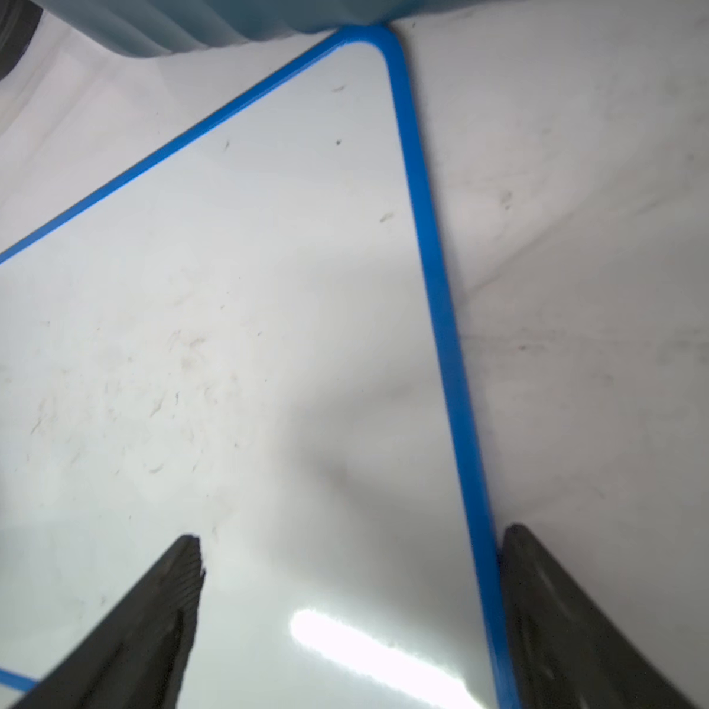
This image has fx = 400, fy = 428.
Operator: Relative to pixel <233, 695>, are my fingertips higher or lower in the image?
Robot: Higher.
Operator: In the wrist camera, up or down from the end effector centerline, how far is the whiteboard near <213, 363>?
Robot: Up: 0.5 inches.
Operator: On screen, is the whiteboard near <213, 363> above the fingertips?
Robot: Yes.
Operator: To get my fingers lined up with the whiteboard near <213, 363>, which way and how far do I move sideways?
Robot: Left: 2.0 inches.
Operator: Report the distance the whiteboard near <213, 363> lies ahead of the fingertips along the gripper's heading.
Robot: Around 2.7 inches.
